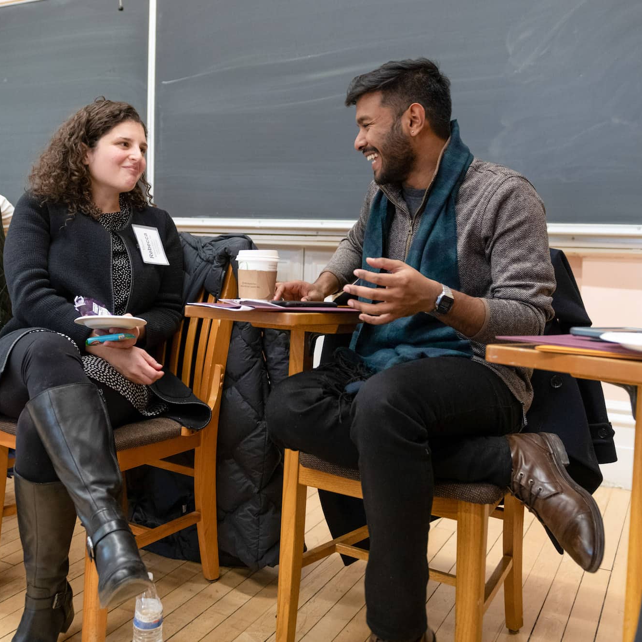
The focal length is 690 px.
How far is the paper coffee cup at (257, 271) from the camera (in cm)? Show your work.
Opposite edges: (257, 249), (257, 299)
Real size across the line of sight ≈ 11.8 cm
Size in the image = 299 - 249 = 50 px
Distance from the camera = focal length × real size / size in the image = 690 × 11.8 / 50 = 162.8 cm
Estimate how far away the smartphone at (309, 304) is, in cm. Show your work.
Opposite edges: (275, 304), (337, 304)
Real size across the line of sight ≈ 14.2 cm
Size in the image = 337 - 275 = 62 px
Distance from the camera = focal length × real size / size in the image = 690 × 14.2 / 62 = 158.0 cm
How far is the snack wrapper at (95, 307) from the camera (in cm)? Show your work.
Opposite edges: (74, 299), (112, 314)
Real size across the line of sight ≈ 10.1 cm
Size in the image = √((112 - 74)² + (314 - 299)²) = 41 px
Distance from the camera = focal length × real size / size in the image = 690 × 10.1 / 41 = 170.0 cm
